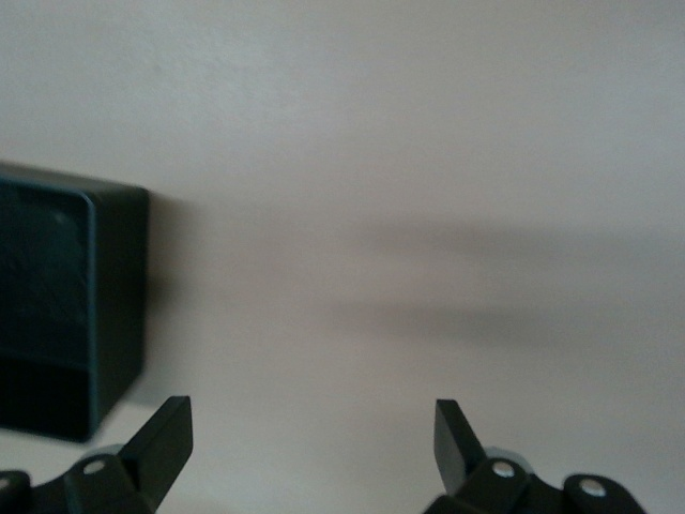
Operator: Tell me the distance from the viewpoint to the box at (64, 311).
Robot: 45.4cm
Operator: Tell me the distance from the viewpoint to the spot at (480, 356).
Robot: 43.9cm
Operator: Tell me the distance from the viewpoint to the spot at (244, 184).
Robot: 41.0cm
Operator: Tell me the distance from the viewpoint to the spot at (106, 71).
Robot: 39.1cm
